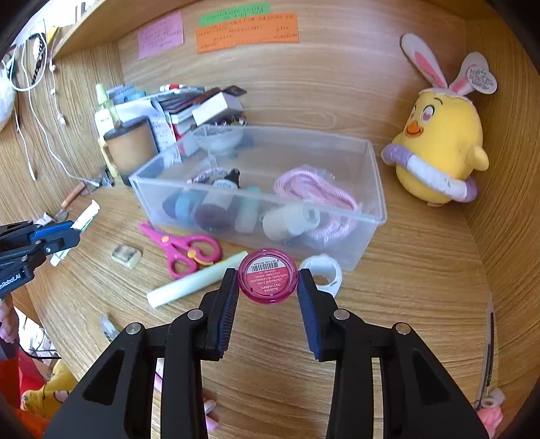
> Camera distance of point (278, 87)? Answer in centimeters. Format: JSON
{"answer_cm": 33.1}
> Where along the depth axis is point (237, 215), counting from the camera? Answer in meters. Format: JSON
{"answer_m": 0.186}
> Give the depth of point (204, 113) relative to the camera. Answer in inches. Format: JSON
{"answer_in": 13.0}
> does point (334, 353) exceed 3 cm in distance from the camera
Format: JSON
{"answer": true}
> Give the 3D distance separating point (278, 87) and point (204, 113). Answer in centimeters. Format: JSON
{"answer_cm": 14.8}
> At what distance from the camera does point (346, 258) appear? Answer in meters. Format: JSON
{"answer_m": 0.180}
